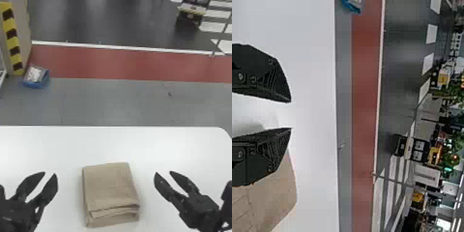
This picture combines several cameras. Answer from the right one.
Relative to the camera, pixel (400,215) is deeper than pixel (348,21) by 5.59m.
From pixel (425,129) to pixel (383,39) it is 7.06m.
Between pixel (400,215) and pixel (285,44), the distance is 8.52m.
